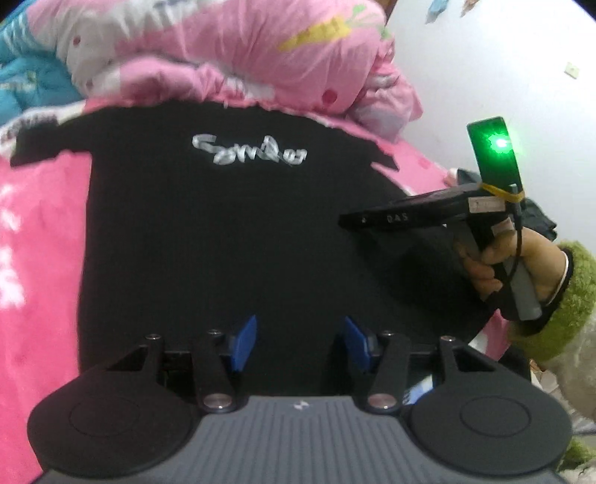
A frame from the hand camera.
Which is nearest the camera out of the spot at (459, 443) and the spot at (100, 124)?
The spot at (459, 443)

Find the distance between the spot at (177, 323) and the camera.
145 millimeters

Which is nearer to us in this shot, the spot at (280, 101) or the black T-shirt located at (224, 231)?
The black T-shirt located at (224, 231)

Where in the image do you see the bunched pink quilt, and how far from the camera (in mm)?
(261, 48), 496 millimeters

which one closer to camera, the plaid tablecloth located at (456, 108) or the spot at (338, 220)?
I don't see the plaid tablecloth anywhere in the frame.

